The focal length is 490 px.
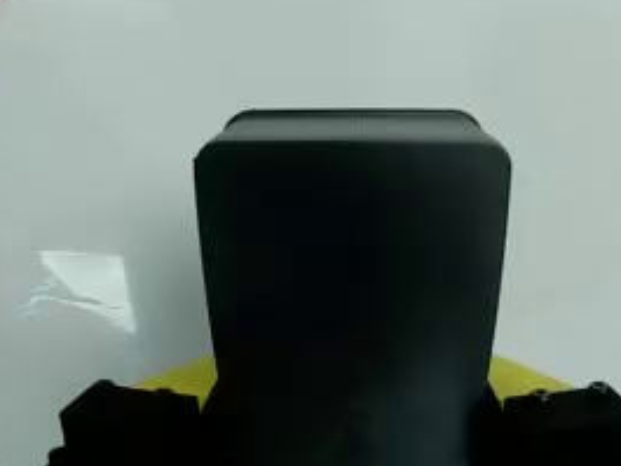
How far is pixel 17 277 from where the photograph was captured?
0.21 meters

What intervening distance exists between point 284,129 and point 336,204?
0.01m

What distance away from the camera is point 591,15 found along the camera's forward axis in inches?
5.23

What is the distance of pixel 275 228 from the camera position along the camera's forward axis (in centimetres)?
7.5

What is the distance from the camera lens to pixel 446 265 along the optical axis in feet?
0.25

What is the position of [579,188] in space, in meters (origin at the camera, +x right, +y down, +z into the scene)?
(0.092, -0.013, 0.150)

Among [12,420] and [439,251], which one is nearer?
[439,251]

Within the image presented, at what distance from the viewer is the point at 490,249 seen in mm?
74

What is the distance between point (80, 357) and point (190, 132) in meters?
0.12

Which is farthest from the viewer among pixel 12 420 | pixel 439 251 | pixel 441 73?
pixel 12 420

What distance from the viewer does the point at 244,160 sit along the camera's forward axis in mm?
72

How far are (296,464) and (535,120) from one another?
0.413 ft

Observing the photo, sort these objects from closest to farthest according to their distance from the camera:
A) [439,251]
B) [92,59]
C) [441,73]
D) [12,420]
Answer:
[439,251]
[441,73]
[92,59]
[12,420]

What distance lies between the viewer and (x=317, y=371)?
83 millimetres

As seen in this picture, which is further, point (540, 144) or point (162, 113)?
point (162, 113)

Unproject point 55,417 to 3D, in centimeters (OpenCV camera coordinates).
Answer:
(-14.1, 10.6, 23.4)

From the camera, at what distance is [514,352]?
0.564 feet

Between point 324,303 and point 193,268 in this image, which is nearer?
point 324,303

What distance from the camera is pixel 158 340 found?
200 mm

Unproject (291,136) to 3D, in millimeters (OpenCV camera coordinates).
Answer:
(-3, -14, 72)

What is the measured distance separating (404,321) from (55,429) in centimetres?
24.6

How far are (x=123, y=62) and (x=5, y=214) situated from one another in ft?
0.32

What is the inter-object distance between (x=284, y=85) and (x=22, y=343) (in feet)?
0.62
